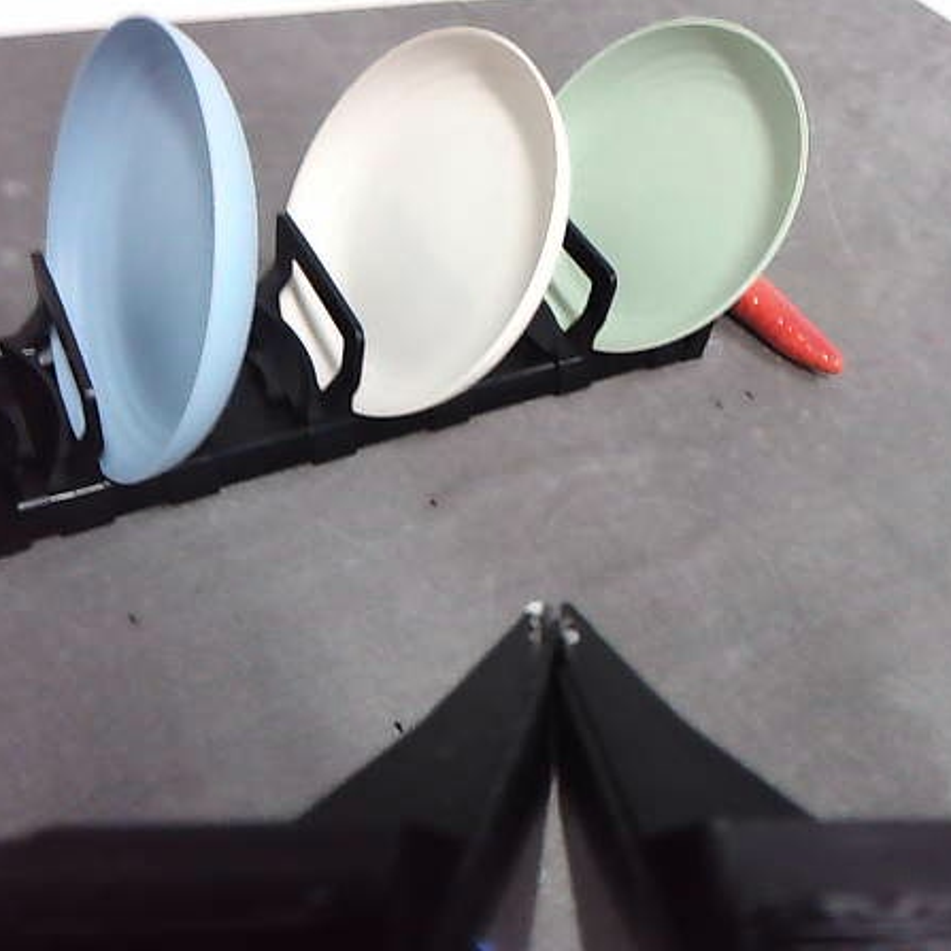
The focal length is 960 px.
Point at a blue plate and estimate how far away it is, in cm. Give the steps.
Position in the image: (149, 249)
Edge pixels: (149, 20), (149, 477)
Span in the image = 477 - 20 = 457 px
True span ≈ 19.7 cm
Depth = focal length * true span / span in the image = 960 * 19.7 / 457 = 41.4 cm
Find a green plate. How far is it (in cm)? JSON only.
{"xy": [679, 181], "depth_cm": 56.8}
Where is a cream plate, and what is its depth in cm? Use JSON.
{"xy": [426, 215], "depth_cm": 52.6}
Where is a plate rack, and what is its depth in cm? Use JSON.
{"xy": [3, 496], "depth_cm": 41.2}
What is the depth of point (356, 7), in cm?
82.8
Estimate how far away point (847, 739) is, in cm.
43.5
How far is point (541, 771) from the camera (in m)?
0.113
